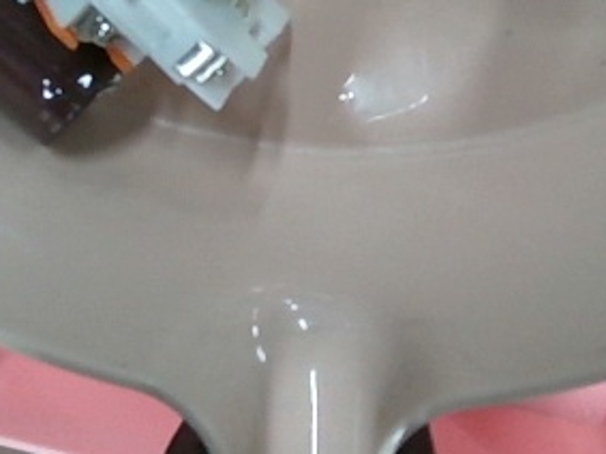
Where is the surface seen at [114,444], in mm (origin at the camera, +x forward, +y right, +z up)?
(365, -79, -91)

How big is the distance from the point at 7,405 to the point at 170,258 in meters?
0.244

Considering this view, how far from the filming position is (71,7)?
0.479 ft

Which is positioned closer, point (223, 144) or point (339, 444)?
point (339, 444)

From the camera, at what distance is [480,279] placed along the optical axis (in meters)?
0.153

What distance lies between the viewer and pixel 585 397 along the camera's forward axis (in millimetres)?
443

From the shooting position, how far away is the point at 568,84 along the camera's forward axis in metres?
0.165

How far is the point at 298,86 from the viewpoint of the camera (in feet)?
0.568

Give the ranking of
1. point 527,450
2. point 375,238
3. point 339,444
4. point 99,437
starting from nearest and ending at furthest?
point 339,444
point 375,238
point 99,437
point 527,450

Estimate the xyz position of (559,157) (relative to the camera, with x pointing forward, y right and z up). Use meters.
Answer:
(0.165, 0.052, 0.014)

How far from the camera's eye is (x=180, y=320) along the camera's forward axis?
0.148 meters

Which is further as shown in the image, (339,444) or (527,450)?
(527,450)

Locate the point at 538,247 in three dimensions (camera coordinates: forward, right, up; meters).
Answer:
(0.154, 0.044, -0.004)

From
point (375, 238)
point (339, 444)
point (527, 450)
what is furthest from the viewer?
point (527, 450)

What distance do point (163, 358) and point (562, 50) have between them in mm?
97

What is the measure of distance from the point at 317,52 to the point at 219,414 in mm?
76

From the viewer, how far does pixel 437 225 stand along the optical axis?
164 mm

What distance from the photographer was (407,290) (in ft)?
0.507

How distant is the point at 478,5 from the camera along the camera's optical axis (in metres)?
0.161

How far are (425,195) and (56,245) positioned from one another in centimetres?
7.2

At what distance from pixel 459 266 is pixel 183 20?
0.068 m

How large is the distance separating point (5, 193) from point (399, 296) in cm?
7.4
